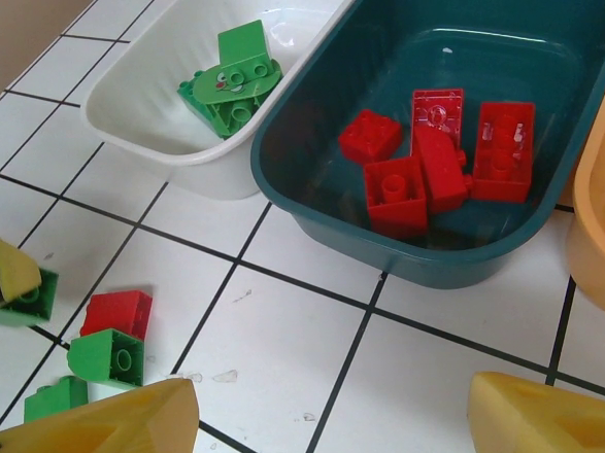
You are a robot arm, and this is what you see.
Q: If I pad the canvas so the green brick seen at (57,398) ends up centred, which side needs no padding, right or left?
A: Right
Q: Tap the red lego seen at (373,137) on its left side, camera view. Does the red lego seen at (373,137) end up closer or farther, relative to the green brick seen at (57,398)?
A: Farther
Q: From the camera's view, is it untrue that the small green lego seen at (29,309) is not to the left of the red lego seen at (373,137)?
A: Yes
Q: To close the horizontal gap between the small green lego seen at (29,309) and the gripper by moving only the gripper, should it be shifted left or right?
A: Left
